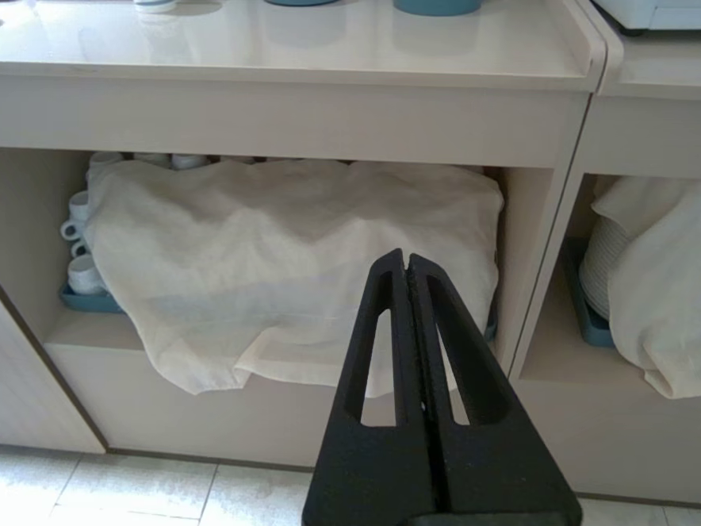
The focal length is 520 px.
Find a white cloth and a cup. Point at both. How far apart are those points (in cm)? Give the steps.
White cloth: pixel (235, 244), depth ≈ 85.3 cm
Cup: pixel (87, 284), depth ≈ 94.2 cm
Difference in the image plane ≈ 30.4 cm
Depth difference = 94.2 − 85.3 = 8.9 cm
Straight-line distance = √(difference in the image plane² + depth difference²) = √(30.4² + 8.9²) = 31.7 cm
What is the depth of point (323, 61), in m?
0.548
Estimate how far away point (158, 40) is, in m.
0.599
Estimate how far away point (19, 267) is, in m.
0.856
